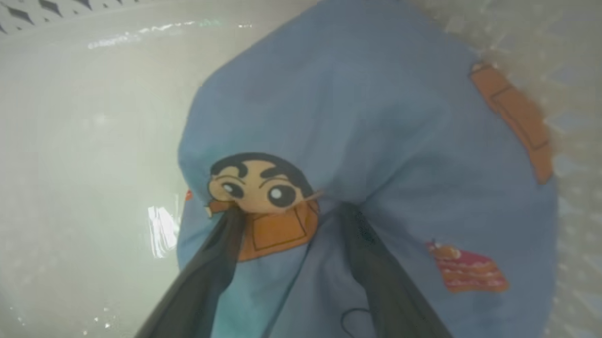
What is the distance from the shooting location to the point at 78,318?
0.157 metres

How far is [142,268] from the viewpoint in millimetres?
159

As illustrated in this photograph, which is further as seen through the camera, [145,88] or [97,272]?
[97,272]

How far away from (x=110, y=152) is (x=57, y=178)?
0.117 ft

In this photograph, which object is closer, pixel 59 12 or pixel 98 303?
pixel 59 12

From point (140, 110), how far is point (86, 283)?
118 mm

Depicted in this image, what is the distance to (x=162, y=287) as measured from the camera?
0.163 metres

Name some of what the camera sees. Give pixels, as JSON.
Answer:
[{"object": "clothes", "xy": [382, 116]}]

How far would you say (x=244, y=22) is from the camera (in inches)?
4.58

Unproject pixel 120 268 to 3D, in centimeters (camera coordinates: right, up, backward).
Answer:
(-11.6, -6.4, -15.7)

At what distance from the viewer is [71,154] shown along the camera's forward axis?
136 millimetres

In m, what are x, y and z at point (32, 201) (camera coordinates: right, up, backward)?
(-0.157, -0.019, -0.138)

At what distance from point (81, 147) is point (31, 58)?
1.91 inches

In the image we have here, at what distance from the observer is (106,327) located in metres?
0.161

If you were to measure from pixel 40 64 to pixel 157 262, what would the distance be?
0.126 m

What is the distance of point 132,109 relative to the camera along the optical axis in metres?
0.133

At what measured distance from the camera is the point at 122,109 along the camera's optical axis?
13.3cm

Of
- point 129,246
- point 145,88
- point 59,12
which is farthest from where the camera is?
point 129,246
